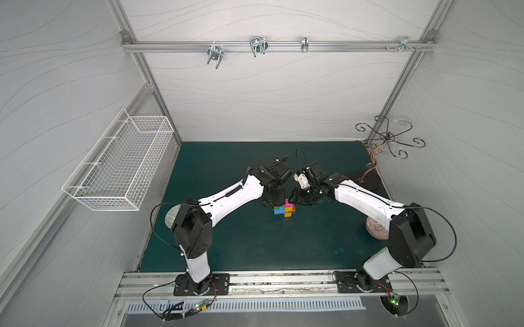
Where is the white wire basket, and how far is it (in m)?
(114, 174), 0.691 m
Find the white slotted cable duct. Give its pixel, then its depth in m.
(133, 305), 0.711 m
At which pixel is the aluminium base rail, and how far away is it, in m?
(138, 282), 0.783 m
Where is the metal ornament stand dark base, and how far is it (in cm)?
(369, 177), 101.9 cm
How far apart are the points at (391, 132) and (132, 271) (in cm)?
120.2
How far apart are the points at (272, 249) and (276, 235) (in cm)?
7.2
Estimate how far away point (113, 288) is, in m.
0.739
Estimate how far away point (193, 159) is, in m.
1.164
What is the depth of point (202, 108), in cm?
107.1
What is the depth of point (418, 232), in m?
0.478
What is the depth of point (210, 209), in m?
0.481
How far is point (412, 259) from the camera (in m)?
0.445
